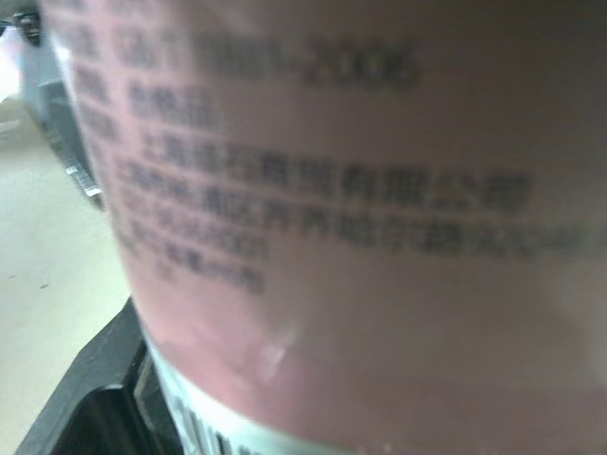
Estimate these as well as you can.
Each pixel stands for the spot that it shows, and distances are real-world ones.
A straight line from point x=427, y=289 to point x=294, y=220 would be 19 mm long.
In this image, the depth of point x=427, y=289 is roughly 50 mm.
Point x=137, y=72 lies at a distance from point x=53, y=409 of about 48 mm.
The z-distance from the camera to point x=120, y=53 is 49 mm.
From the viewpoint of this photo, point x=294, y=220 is 50 mm away.
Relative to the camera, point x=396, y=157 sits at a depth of 45 mm.
